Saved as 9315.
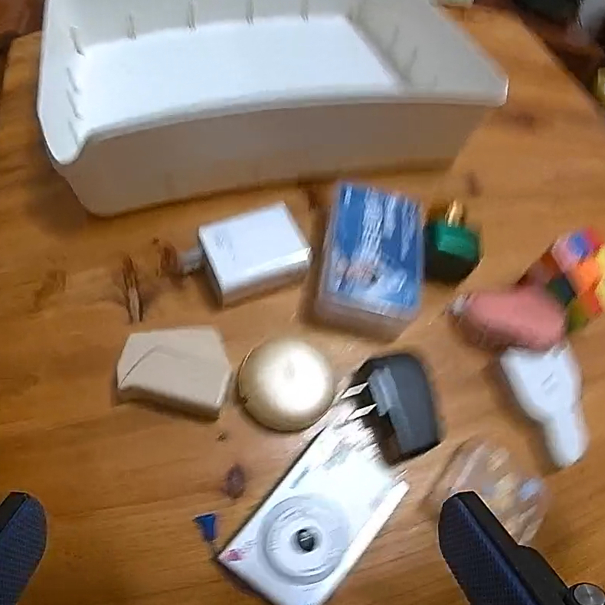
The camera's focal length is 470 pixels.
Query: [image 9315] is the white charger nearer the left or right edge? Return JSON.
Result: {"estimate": "right"}
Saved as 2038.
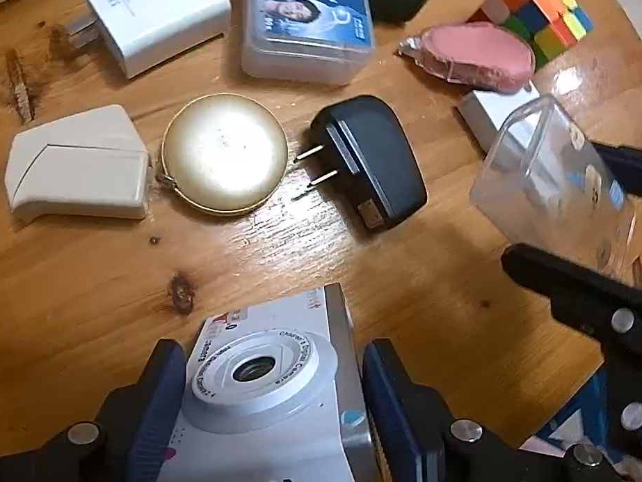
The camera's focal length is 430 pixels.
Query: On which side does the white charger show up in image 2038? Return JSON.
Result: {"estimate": "left"}
